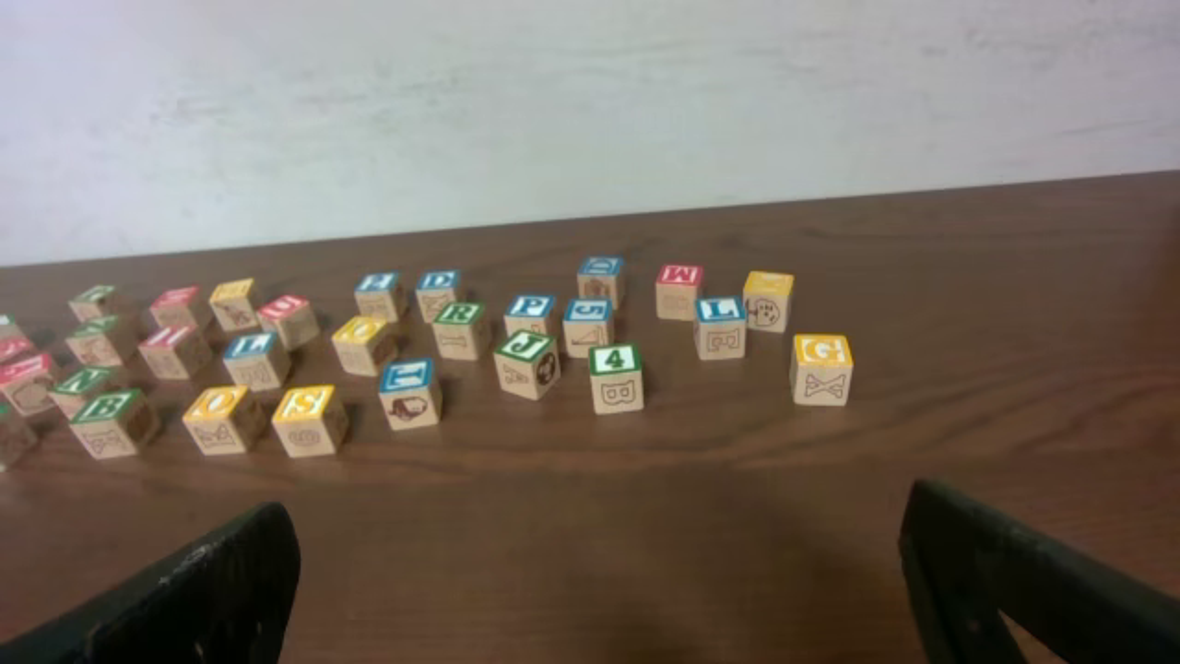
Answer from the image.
Were the photo reflected across its vertical midline, where would the wooden block @ x=821, y=356 end up, right or left?
[a] right
[b] left
[b]
If this photo were mirrored horizontally, would the wooden block @ x=821, y=356 appear to the left or right of the green-faced cube @ x=117, y=423?
[a] left
[b] right
[a]
